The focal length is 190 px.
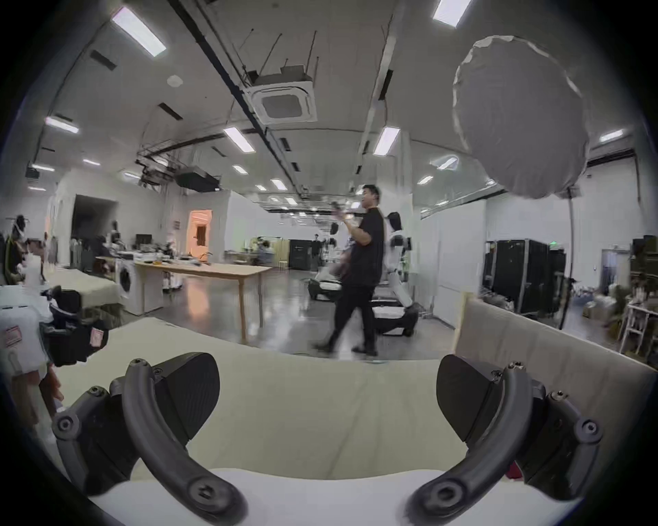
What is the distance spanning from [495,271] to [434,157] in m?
5.214

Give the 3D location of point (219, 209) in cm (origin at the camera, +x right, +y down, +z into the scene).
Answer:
(-410.0, -201.0, 633.9)

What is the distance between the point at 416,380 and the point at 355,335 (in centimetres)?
163.1

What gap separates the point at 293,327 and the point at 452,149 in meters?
7.725

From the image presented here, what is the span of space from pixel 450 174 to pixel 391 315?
7568 millimetres

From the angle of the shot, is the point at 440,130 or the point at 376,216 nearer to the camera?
the point at 376,216

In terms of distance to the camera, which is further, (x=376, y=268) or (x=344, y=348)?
(x=344, y=348)

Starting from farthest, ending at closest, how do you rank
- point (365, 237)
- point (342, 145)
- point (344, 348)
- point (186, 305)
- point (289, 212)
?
point (289, 212) > point (342, 145) > point (186, 305) > point (344, 348) > point (365, 237)

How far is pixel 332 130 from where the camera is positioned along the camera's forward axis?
561.4cm

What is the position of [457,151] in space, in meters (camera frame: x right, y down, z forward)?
(4.791, -4.180, 5.477)

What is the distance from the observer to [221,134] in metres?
3.706

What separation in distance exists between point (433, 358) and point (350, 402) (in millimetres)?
1517

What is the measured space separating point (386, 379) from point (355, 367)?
16.1 centimetres

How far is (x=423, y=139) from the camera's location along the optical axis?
17.481 ft

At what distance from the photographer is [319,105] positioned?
14.246 ft

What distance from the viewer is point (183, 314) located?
2259mm

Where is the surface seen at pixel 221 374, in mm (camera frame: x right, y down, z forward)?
(-450, 466, 651)

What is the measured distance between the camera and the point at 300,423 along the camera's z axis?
46.8cm

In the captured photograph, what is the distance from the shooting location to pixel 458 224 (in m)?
2.388

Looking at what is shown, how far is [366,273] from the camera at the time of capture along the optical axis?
166.0cm

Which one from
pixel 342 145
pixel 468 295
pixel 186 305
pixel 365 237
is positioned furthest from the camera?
pixel 342 145

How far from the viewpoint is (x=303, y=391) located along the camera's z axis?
63.9cm

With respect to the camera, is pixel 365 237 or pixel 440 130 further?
pixel 440 130
